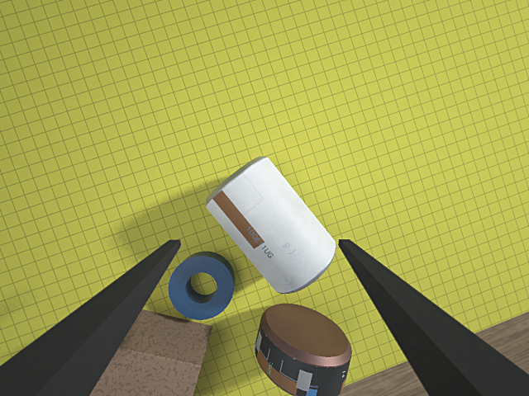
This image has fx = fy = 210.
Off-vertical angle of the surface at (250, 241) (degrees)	54
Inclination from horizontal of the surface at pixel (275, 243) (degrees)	11
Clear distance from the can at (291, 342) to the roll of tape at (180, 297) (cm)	3.5
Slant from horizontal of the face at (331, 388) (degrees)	21
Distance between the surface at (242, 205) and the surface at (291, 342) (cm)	11.8
